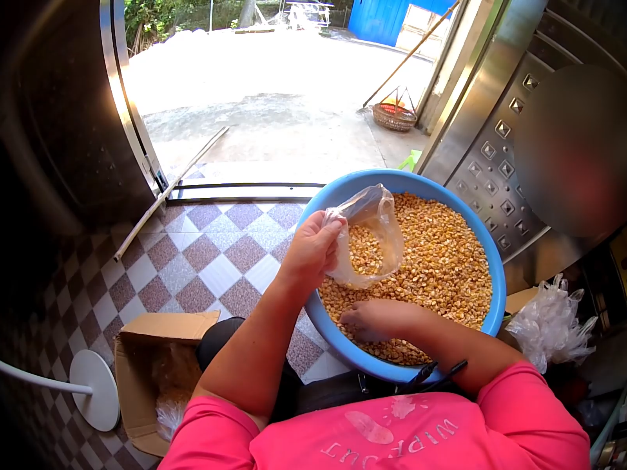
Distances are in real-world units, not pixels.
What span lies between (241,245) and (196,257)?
20.3 cm

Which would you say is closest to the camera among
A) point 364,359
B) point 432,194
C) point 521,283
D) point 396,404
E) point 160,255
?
point 396,404

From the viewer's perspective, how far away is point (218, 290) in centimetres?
84.2

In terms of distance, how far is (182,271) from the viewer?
862 mm

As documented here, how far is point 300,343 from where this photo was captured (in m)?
0.77

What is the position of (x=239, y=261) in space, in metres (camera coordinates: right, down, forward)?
(-0.295, 0.103, 0.922)

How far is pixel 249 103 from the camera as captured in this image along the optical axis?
6.688 feet

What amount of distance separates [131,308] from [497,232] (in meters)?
1.42

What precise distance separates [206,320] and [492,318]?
27.21 inches

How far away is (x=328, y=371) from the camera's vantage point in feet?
2.39

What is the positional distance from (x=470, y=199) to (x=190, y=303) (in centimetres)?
112.5

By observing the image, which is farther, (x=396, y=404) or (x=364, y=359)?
(x=364, y=359)

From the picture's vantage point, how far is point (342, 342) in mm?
325

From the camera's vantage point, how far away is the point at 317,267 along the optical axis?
32.0 cm

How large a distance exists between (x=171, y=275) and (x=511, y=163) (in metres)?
1.29

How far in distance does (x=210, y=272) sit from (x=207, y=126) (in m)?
1.49

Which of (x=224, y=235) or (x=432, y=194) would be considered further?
(x=224, y=235)

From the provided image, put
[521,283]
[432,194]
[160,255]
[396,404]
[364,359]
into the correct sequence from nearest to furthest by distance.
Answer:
[396,404] < [364,359] < [432,194] < [521,283] < [160,255]

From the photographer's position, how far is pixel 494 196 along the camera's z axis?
641 mm

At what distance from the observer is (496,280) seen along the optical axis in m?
0.41

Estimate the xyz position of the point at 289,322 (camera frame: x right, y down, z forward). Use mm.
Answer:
(-35, 122, 323)

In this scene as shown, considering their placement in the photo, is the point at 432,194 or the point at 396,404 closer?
the point at 396,404

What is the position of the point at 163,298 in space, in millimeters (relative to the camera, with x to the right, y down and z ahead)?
(-598, 241, 793)
